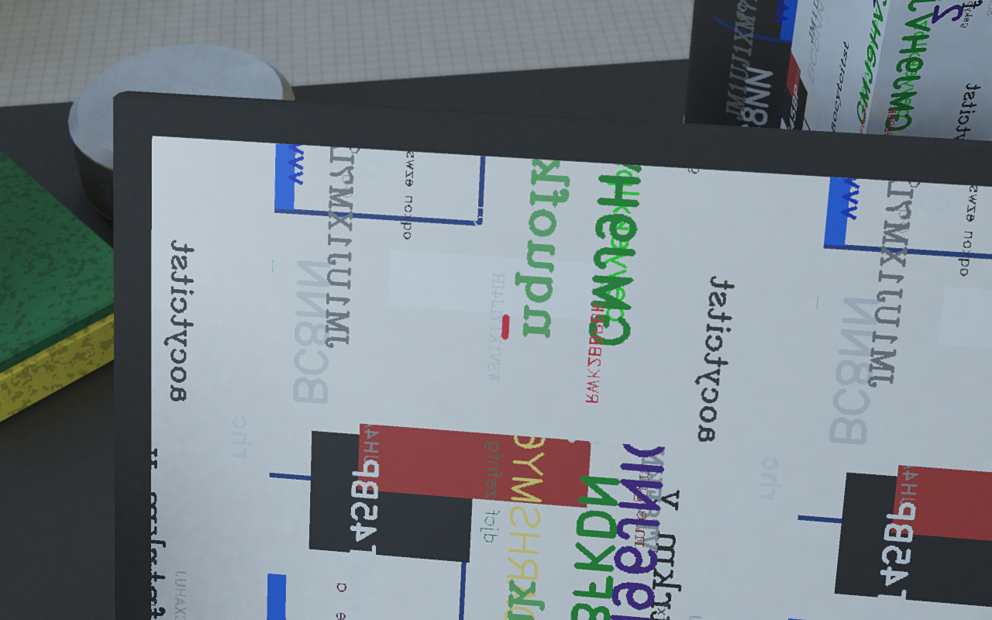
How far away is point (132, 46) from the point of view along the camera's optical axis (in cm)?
194.7

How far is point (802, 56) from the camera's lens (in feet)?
1.46

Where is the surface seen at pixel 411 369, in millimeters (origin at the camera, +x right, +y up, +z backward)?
(-19, -13, -348)

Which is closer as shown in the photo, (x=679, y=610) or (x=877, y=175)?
(x=877, y=175)

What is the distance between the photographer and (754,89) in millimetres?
512

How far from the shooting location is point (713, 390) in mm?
342

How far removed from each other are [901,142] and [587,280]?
73 millimetres

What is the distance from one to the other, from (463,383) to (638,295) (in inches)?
1.74

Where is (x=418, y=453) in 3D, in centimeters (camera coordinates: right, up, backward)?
(-1.8, -3.3, -35.2)

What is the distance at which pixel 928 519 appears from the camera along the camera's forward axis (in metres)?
0.34

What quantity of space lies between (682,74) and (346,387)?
348mm

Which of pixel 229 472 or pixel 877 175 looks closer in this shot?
pixel 877 175

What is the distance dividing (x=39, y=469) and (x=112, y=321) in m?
0.06

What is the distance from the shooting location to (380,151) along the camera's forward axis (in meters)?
0.34

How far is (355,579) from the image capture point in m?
0.36

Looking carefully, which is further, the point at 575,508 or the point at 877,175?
the point at 575,508

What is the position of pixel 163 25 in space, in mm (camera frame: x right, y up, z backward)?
(-426, 365, -1985)

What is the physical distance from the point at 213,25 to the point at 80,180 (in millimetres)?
1440

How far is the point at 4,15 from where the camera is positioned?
200.5 cm

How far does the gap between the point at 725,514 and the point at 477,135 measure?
0.10 meters

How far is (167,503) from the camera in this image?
36.1cm
